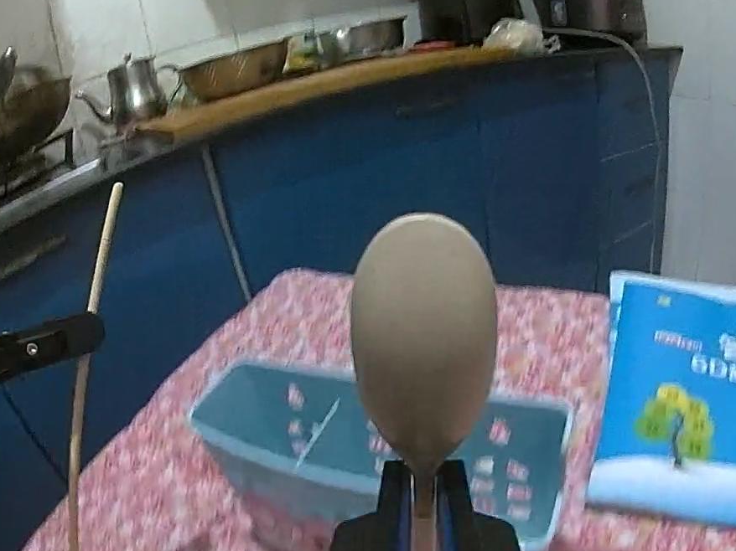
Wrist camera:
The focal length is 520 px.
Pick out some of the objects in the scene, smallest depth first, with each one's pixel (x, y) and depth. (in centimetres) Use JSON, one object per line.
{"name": "metal pan", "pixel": [244, 70], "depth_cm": 73.2}
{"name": "silver kettle", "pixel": [137, 94], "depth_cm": 81.1}
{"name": "metal pan", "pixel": [336, 47], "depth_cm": 95.0}

